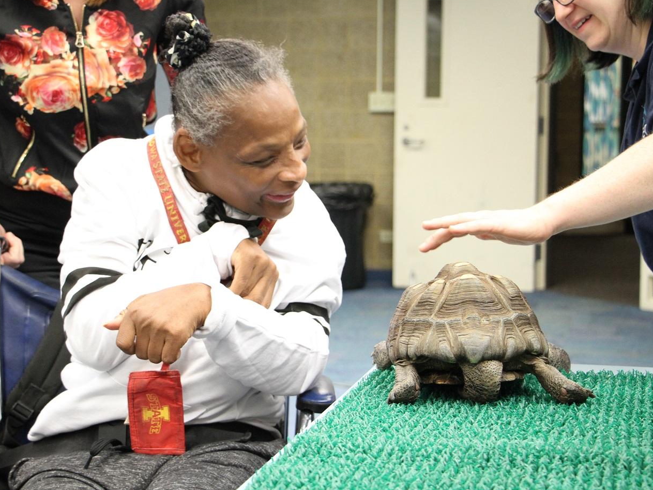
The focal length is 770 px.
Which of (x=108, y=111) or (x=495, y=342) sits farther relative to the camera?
(x=108, y=111)

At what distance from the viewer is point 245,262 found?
145 centimetres

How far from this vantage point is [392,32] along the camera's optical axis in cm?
714

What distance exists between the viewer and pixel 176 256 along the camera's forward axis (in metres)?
1.45

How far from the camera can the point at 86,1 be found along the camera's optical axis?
1853 mm

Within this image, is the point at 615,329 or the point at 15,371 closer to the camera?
the point at 15,371

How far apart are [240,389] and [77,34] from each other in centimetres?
95

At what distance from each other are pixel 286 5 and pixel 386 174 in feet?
6.02

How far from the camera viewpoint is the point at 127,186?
1552 millimetres

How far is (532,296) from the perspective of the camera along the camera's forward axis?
6724 mm

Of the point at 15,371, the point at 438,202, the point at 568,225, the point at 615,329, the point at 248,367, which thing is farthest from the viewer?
the point at 438,202

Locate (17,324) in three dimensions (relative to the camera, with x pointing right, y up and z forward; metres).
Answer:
(-0.73, -0.19, 1.82)

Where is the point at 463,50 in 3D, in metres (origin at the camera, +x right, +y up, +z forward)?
(1.17, 1.66, 6.63)

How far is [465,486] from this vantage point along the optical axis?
1.00 meters

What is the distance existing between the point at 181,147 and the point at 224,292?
0.31 meters

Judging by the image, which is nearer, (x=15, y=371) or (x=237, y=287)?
(x=237, y=287)

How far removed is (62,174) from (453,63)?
5247 mm

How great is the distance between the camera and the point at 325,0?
718 cm

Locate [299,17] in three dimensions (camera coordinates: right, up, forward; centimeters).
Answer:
(-25, 212, 724)

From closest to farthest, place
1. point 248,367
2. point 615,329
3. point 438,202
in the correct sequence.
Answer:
point 248,367 → point 615,329 → point 438,202

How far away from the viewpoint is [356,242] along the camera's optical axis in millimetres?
7104

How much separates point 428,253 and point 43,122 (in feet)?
17.7

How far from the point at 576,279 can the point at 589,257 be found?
1.85 metres
